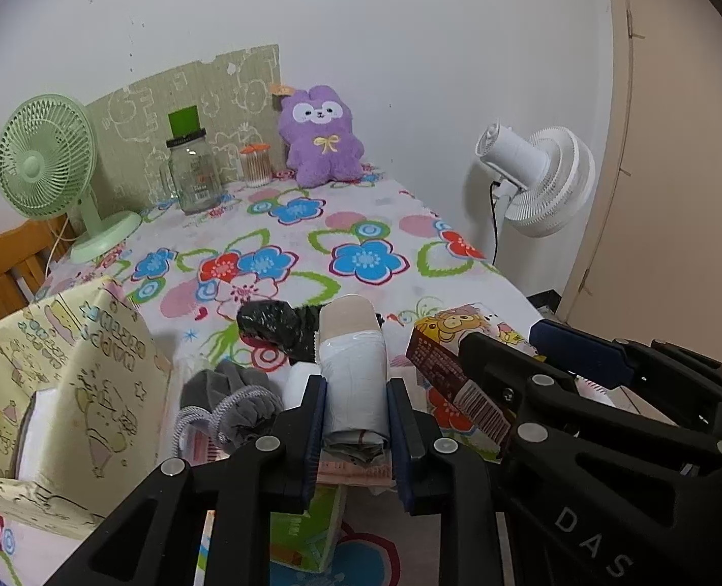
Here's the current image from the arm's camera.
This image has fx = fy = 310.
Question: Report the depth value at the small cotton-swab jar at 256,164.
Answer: Close to 52.6 centimeters.

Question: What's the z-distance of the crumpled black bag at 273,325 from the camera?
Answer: 20.7 centimeters.

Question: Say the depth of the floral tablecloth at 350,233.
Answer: Depth: 37.9 centimeters.

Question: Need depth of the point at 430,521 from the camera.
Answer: Roughly 13.3 centimeters.

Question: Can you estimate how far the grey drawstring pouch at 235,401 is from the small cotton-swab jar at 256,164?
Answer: Roughly 50.3 centimeters in a straight line.

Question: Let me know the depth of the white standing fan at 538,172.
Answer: About 58.1 centimeters from the camera.

